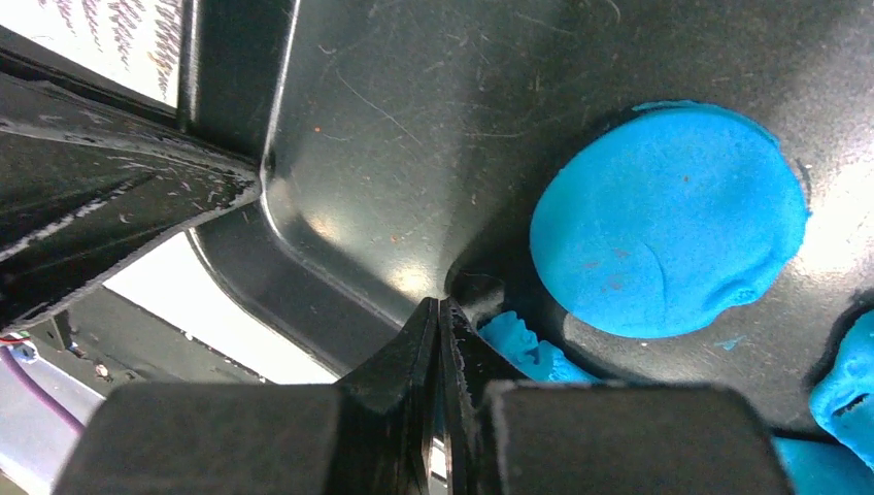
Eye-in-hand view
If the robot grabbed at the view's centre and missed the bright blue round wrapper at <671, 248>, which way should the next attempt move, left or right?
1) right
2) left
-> 1
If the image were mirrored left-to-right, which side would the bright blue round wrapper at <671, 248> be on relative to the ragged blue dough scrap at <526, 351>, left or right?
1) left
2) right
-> 1
